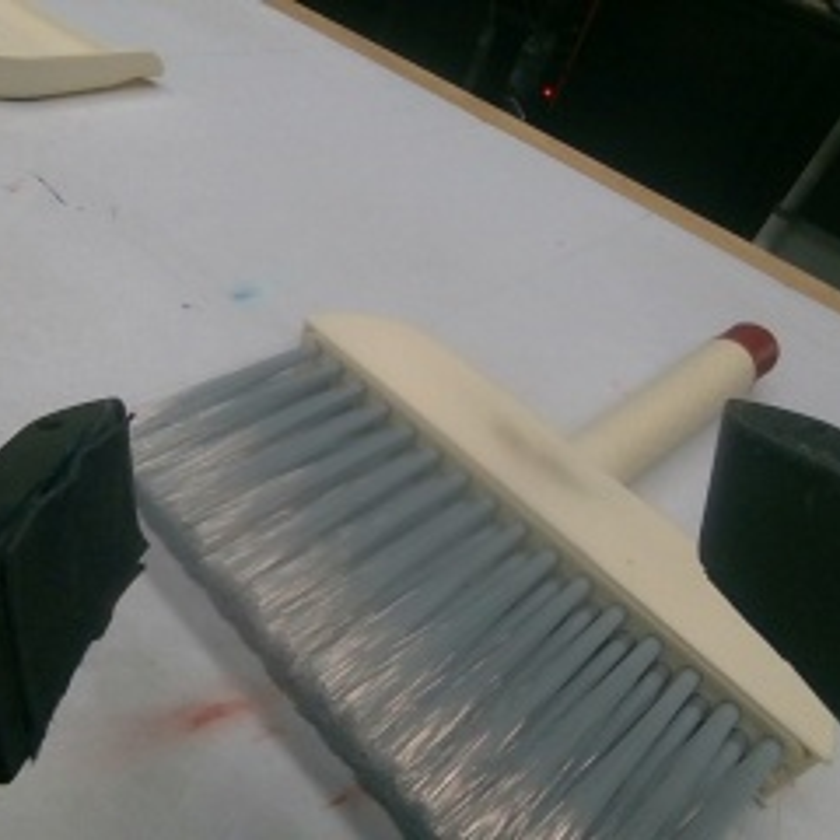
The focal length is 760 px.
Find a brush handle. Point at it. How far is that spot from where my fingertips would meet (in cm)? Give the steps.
Where the fingertips would meet: at (418, 478), depth ≈ 11.2 cm
Brush handle: at (673, 407), depth ≈ 24.1 cm
Forward = object depth - fingertip depth = 24.1 - 11.2 = 12.9 cm
Right of the fingertips ≈ 9.1 cm
Down from the fingertips ≈ -1.3 cm
Straight-line distance = sqrt(forward^2 + right^2 + down^2) = sqrt(12.9^2 + 9.1^2 + (-1.3)^2) = 15.8 cm
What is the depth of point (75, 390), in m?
0.20
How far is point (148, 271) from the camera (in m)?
0.25
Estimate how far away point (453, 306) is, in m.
0.29
